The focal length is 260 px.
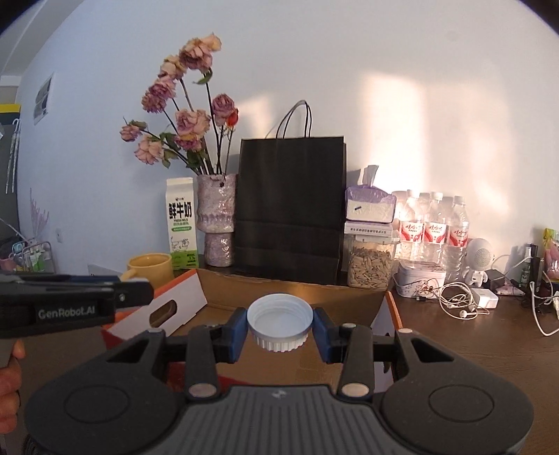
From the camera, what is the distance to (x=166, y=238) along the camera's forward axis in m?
0.86

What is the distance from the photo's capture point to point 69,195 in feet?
3.48

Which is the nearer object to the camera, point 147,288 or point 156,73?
point 147,288

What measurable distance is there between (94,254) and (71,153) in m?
0.59

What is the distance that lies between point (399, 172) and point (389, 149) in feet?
0.20

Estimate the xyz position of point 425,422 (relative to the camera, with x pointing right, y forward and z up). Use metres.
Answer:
(0.031, 0.040, -0.036)

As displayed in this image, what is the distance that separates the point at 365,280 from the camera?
551mm

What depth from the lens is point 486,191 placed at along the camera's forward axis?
50.4cm

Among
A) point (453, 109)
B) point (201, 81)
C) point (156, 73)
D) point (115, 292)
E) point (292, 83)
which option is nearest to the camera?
point (115, 292)

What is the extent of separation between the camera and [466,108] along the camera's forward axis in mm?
466

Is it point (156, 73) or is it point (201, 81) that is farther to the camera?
point (156, 73)

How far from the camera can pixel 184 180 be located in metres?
0.62

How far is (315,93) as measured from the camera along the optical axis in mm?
588

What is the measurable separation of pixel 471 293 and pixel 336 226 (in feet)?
1.16

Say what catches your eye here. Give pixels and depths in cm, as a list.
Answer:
- brown table [489, 342]: 31.6 cm
- white ribbed jar lid [279, 323]: 13.7 cm

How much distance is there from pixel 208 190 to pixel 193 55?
1.096ft

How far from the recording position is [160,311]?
1.155ft

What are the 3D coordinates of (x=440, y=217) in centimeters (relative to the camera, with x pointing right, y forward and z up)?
(38.9, 54.2, 8.4)
